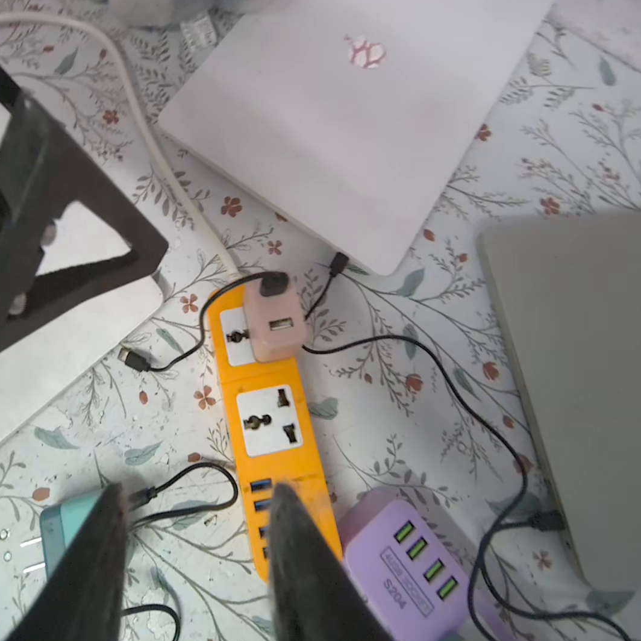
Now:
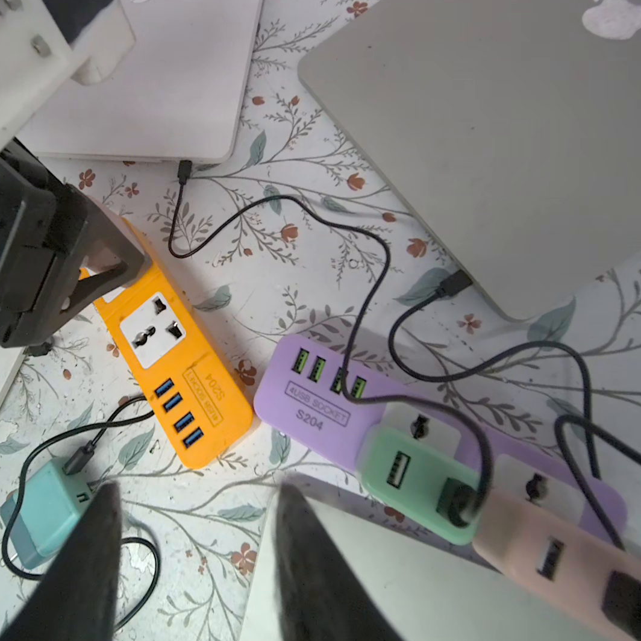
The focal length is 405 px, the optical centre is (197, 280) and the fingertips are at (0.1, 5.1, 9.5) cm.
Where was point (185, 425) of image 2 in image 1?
[268, 532]
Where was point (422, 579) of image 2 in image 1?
out of view
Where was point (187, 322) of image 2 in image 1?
[307, 433]
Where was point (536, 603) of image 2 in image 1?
out of view
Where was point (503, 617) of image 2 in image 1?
out of view
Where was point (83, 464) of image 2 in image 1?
[137, 506]
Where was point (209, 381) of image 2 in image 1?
[310, 503]
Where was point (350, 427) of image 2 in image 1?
[429, 620]
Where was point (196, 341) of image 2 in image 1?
[309, 456]
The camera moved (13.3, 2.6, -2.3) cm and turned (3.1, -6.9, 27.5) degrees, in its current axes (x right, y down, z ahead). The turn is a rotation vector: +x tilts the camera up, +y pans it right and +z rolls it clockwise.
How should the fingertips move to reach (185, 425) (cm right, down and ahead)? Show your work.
Same point in image 1: (268, 532)
Lens distortion: small
With the camera's turn undone = (268, 532) rotated by (-3.1, 6.9, -27.5) degrees = (446, 496)
Parallax in x = 446 - 185 = 261 px
Pixels from centre = 446 - 197 = 249 px
Depth = (focal length * move right - pixels from centre * move ahead) / parallax = (405 * 13.3 - 249 * (-2.3)) / 261 = (5386.5 - (-572.7)) / 261 = 5959.2 / 261 = 22.8 cm
Right of the camera: about -0.7 cm
Down from the camera: about 7.6 cm
From the fingertips = (right, down, depth) - fingertips = (-0.7, 7.6, 22.8) - (0.1, 5.1, 9.5) = (-0.8, 2.5, 13.3) cm
Between the fingers? no
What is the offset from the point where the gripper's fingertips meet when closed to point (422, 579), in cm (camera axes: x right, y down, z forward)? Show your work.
Same point in image 1: out of view, so can't triangulate
Estimated depth: about 19.7 cm
Right of the camera: about 11.0 cm
Down from the camera: about 13.6 cm
From the fingertips = (right, down, depth) - fingertips = (11.0, 13.6, 19.7) - (0.1, 5.1, 9.5) = (10.9, 8.5, 10.2) cm
Between the fingers? no
